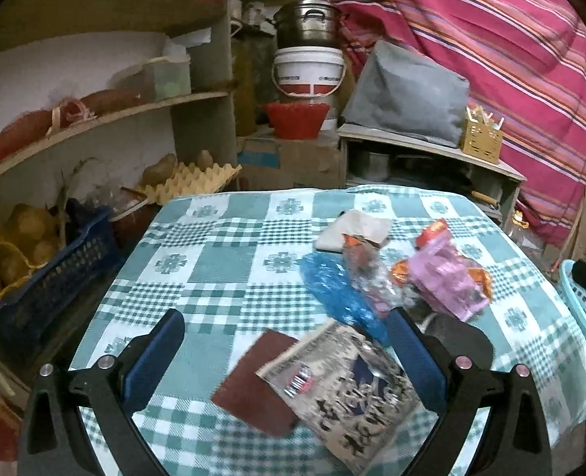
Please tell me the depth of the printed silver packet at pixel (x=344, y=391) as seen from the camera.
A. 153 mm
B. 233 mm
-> A. 153 mm
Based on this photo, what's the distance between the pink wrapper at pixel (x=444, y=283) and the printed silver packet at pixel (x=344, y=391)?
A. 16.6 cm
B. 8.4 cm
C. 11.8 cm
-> C. 11.8 cm
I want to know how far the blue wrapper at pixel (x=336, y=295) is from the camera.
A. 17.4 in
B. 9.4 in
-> B. 9.4 in
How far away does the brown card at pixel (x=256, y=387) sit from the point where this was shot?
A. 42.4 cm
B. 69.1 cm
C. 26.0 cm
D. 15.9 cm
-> D. 15.9 cm
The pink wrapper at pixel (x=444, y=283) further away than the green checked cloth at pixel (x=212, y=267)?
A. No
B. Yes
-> A. No
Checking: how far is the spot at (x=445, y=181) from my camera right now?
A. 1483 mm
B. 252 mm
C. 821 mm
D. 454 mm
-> C. 821 mm
